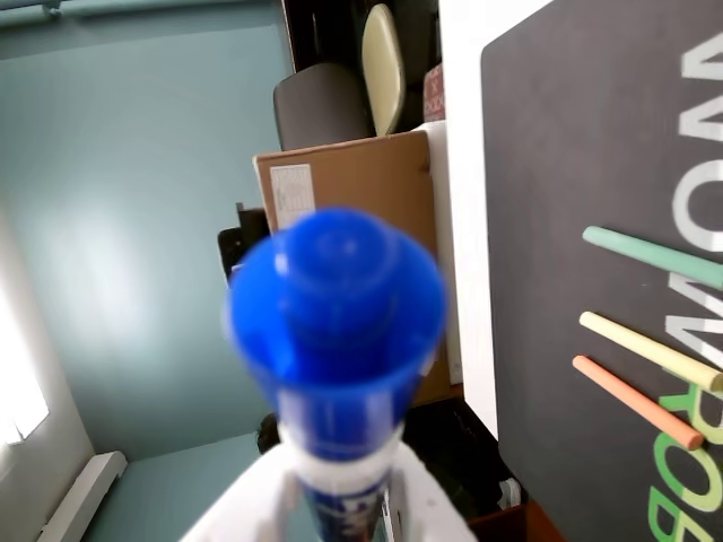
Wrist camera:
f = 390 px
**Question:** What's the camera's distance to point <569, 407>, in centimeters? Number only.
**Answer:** 28

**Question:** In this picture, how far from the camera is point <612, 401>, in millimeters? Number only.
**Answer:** 242

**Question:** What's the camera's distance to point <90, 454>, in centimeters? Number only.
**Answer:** 267

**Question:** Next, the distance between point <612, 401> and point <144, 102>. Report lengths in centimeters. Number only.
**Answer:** 253

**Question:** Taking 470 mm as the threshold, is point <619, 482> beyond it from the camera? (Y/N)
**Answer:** N

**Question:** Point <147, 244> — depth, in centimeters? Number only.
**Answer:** 234

